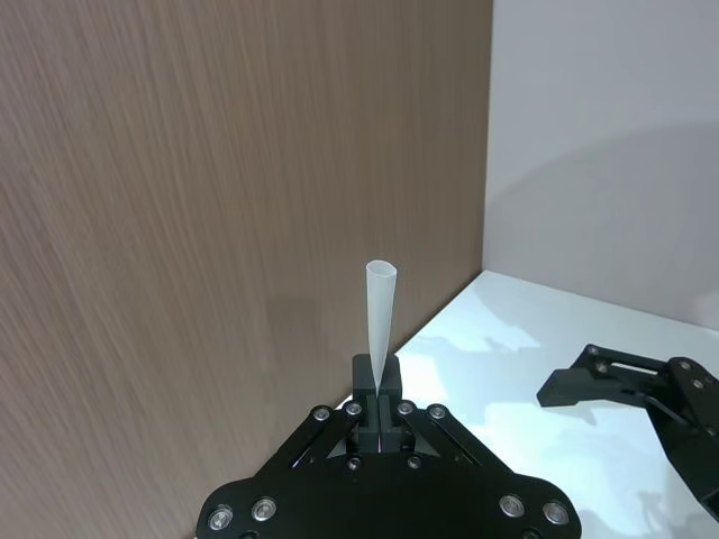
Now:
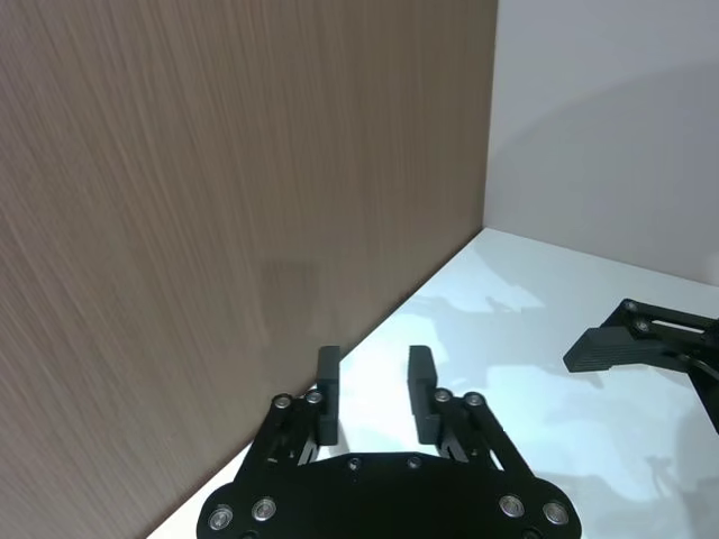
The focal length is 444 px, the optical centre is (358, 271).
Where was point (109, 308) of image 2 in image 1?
[143, 348]
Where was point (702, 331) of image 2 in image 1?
[655, 372]
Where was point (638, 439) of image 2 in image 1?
[630, 475]
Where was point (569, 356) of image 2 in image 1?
[541, 393]
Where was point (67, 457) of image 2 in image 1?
[99, 486]
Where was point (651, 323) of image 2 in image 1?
[609, 366]
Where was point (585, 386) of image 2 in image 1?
[580, 424]
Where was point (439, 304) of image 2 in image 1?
[440, 344]
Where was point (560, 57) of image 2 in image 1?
[547, 117]
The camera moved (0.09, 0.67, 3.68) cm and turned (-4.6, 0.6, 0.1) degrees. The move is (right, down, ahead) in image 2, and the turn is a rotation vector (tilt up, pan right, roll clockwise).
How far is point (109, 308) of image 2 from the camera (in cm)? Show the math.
In image 1: (143, 348)
Lens distortion: small
With the camera's turn undone = (143, 348) rotated by (4.6, -0.6, -0.1) degrees = (140, 312)
Disparity in x = 140 - 109 = 31 px
Pixels from centre = 140 - 358 = -218 px
Depth = (focal length · move right - pixels from centre · move ahead) / disparity = (444 · 0.09 - (-218) · 3.68) / 31 = (39.96 - (-802.24)) / 31 = 842.2 / 31 = 27.2 cm
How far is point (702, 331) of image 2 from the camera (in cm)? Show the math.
In image 1: (655, 372)
Lens distortion: small
With the camera's turn undone = (655, 372) rotated by (4.6, -0.6, -0.1) degrees = (644, 334)
Disparity in x = 644 - 702 = -58 px
Pixels from centre = 644 - 358 = 286 px
Depth = (focal length · move right - pixels from centre · move ahead) / disparity = (444 · 0.09 - 286 · 3.68) / (-58) = (39.96 - 1052.48) / (-58) = -1012.52 / (-58) = 17.5 cm
